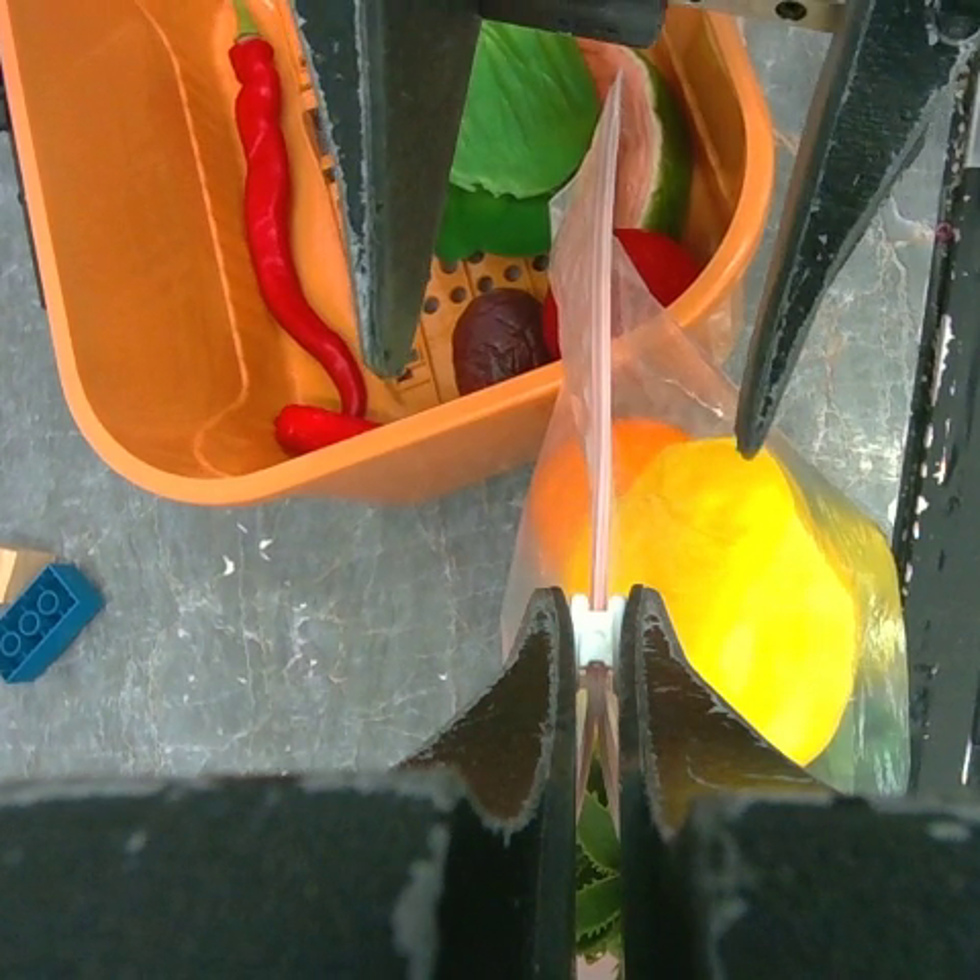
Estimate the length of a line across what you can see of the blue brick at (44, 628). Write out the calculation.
Actual size ≈ 3.8 cm
Opposite edges: (16, 602), (65, 648)
Size in the image = √((65 - 16)² + (648 - 602)²) = 67 px
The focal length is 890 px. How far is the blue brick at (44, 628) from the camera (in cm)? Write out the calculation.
Depth = focal length · actual size / size in the image = 890 · 3.8 / 67 = 50.5 cm
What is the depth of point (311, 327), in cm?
46.1
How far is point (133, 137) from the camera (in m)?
0.414
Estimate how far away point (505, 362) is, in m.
0.396
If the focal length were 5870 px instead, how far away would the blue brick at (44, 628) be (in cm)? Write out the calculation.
Depth = focal length · actual size / size in the image = 5870 · 3.8 / 67 = 332.9 cm
